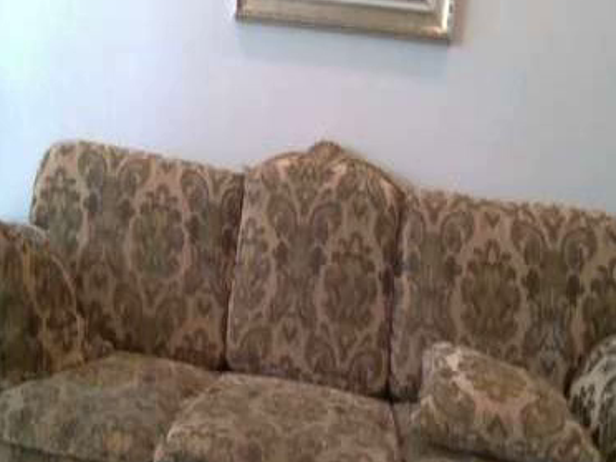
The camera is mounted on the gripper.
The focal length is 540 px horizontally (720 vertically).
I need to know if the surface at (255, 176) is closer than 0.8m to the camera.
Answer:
No.
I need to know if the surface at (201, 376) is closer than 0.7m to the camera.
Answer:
No.
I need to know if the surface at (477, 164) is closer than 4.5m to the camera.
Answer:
Yes.
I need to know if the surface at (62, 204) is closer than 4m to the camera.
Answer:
Yes.
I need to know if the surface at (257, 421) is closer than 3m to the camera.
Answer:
Yes.
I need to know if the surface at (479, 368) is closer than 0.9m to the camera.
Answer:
No.
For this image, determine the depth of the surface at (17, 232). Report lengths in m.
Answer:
1.5
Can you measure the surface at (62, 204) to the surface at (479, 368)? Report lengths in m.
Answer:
1.4
